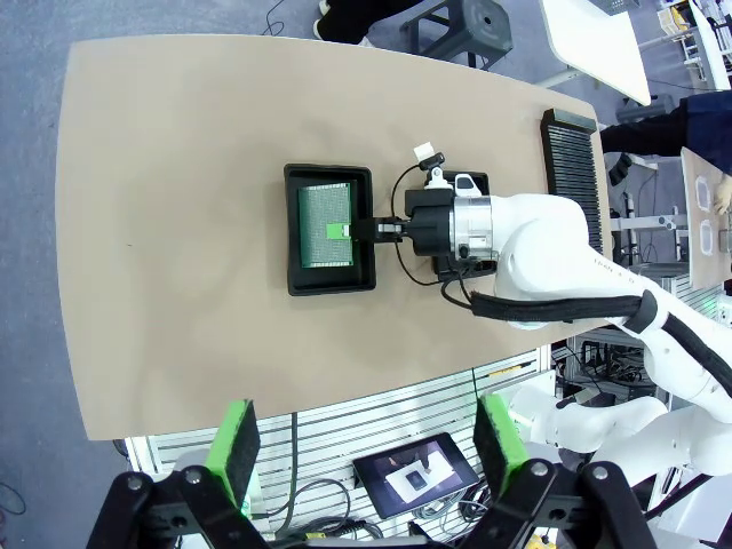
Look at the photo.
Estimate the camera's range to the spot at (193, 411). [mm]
545 millimetres.

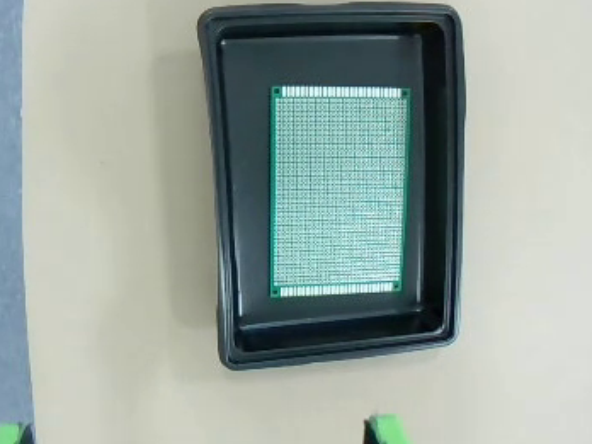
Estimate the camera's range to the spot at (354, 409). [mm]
381 millimetres.

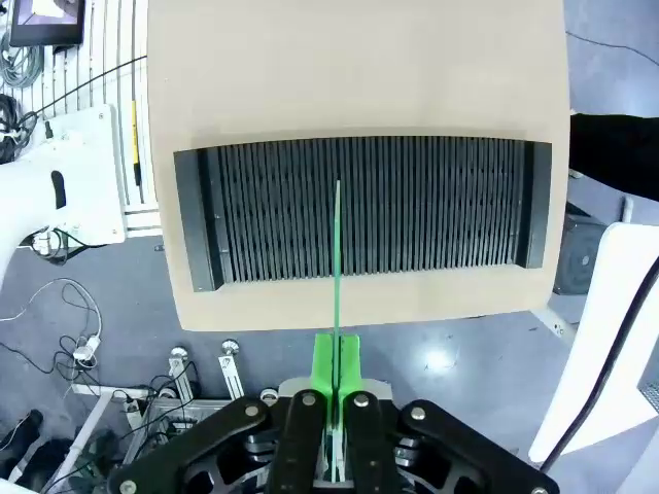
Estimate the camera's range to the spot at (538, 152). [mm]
419 millimetres.

